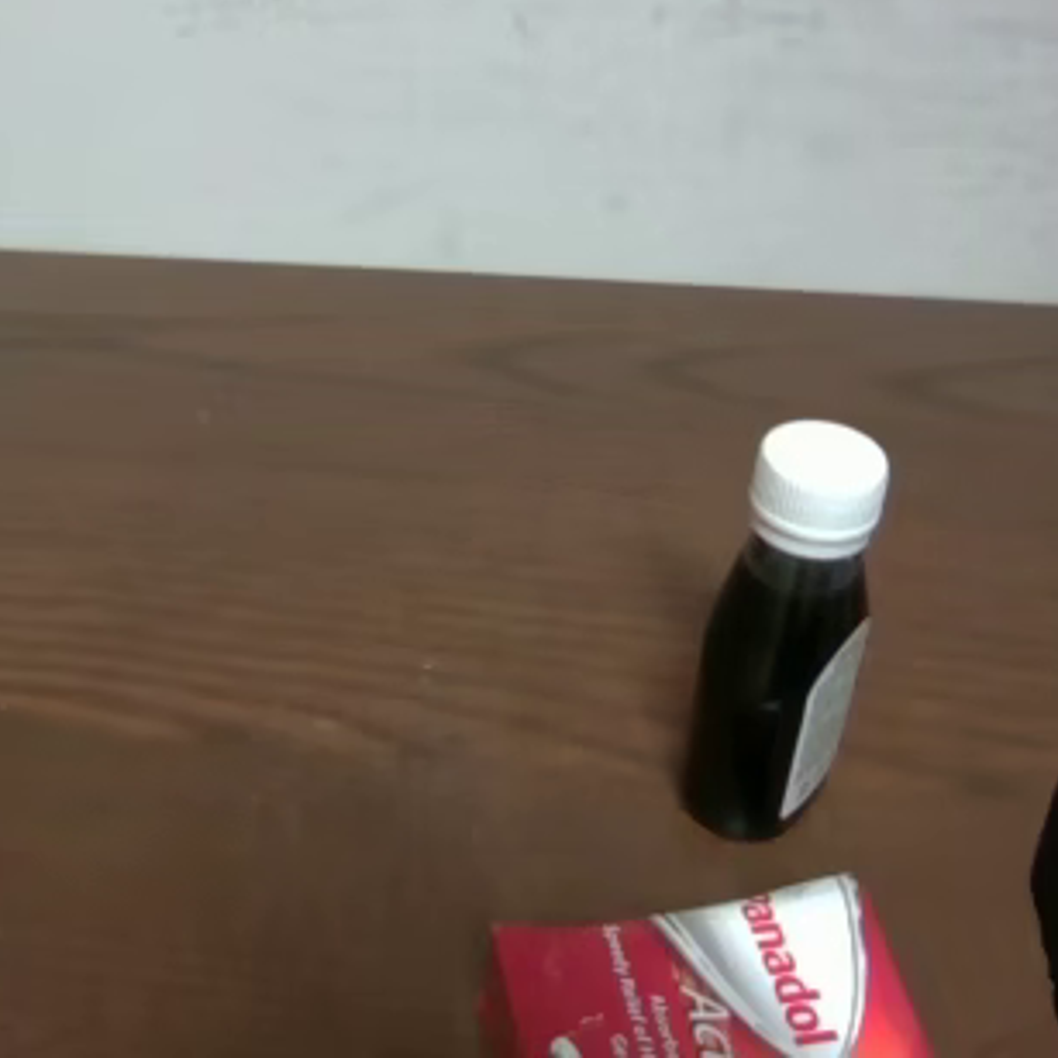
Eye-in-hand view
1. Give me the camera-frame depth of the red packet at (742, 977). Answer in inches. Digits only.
9.0
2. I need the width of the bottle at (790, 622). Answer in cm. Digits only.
3.8
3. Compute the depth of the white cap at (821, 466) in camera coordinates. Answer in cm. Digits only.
25.6
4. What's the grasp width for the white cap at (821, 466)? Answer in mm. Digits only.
28
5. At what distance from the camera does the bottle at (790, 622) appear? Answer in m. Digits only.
0.268
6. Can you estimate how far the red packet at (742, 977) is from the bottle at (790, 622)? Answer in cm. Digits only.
8.0
